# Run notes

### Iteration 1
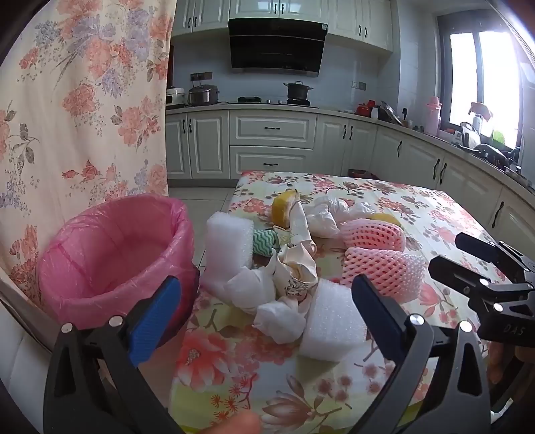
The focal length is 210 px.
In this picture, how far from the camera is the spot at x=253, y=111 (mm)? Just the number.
1537
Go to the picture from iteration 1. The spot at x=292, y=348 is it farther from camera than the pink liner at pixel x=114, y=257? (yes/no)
No.

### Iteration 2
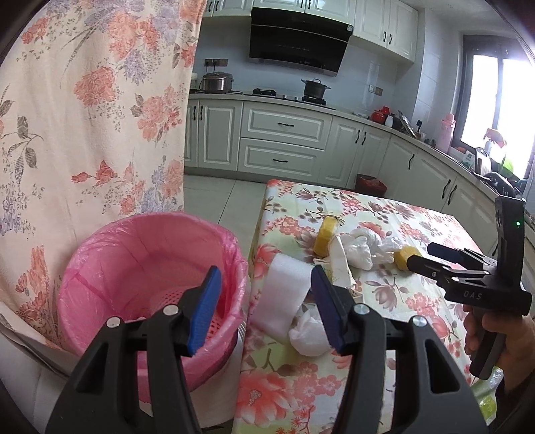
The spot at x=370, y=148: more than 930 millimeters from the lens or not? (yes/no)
Yes.
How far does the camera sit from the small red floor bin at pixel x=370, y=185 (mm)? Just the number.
1560
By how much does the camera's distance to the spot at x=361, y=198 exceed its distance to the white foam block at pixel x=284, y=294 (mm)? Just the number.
344
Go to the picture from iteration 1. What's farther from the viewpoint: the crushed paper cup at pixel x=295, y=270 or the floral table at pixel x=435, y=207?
floral table
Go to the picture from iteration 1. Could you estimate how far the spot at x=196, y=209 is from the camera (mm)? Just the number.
1590
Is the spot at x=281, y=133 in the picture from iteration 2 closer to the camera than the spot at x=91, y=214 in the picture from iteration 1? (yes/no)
No.
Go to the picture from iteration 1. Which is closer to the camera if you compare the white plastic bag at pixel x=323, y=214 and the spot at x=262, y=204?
white plastic bag at pixel x=323, y=214
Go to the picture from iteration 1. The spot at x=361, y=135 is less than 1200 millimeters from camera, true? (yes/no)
No.
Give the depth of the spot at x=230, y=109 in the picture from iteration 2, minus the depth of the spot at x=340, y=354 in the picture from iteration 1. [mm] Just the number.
1348
